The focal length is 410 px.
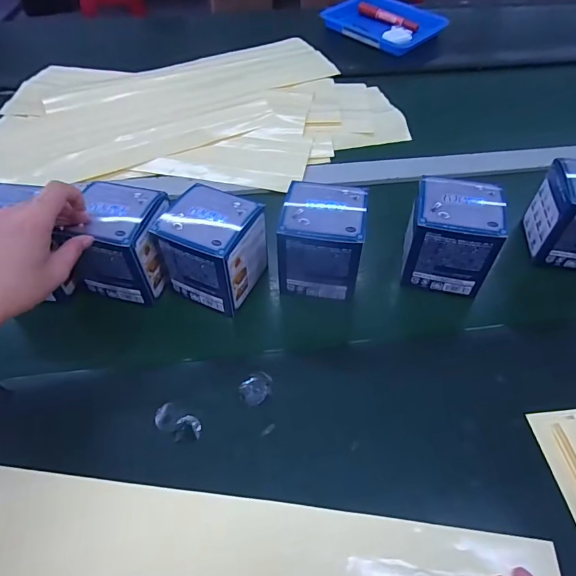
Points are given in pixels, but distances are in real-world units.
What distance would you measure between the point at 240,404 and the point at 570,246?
0.385m

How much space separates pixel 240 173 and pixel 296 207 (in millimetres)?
211

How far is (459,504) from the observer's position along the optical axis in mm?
314

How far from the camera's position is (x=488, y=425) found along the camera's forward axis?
35.0 centimetres

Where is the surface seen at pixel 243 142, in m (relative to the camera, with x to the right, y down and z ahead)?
(-0.065, -0.214, 0.594)

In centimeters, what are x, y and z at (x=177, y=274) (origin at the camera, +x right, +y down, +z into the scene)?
(-11.3, -1.4, 41.7)

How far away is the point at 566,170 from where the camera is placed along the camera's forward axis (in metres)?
0.419

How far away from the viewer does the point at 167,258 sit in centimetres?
40.2

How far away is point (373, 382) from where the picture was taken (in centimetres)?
39.5

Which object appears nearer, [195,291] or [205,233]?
[205,233]

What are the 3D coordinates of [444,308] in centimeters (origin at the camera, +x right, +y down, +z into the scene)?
(17.3, 2.2, 44.7)

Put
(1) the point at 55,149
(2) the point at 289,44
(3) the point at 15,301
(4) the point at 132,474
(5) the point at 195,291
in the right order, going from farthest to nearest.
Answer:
(2) the point at 289,44 > (1) the point at 55,149 > (5) the point at 195,291 > (4) the point at 132,474 > (3) the point at 15,301

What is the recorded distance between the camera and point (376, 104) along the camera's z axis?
2.136 feet

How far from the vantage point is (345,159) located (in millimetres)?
591

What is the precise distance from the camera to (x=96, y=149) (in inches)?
23.07

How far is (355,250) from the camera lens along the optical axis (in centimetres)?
37.5

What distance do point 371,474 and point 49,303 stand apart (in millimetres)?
356

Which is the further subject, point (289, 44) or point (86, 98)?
point (289, 44)

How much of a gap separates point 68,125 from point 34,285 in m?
0.392

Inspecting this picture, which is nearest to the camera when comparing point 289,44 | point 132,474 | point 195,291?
point 132,474

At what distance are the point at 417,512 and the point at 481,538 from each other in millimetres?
45

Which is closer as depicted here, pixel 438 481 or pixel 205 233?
pixel 438 481
